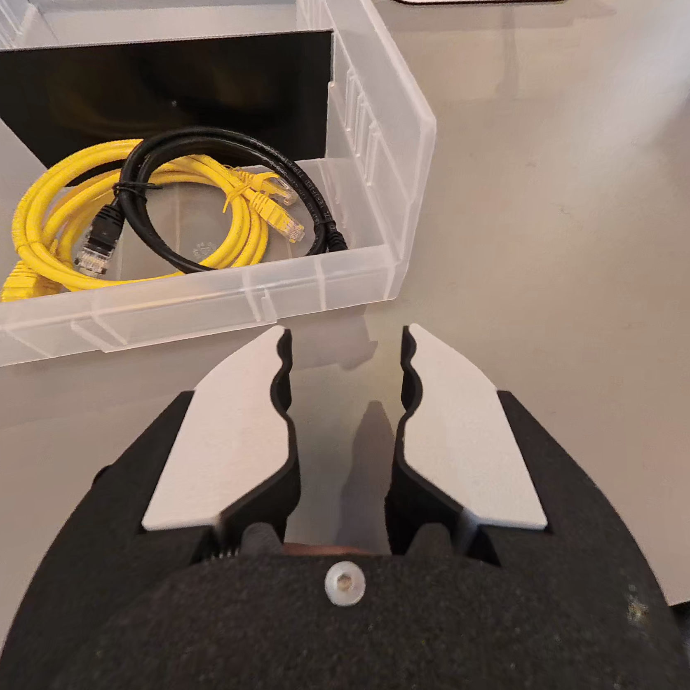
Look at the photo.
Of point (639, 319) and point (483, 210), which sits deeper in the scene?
point (483, 210)

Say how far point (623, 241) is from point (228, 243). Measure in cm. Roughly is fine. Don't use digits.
twenty-six centimetres

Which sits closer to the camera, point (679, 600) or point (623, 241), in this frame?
point (679, 600)

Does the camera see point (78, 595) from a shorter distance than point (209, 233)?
yes

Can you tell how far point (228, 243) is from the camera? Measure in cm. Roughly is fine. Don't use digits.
nineteen centimetres

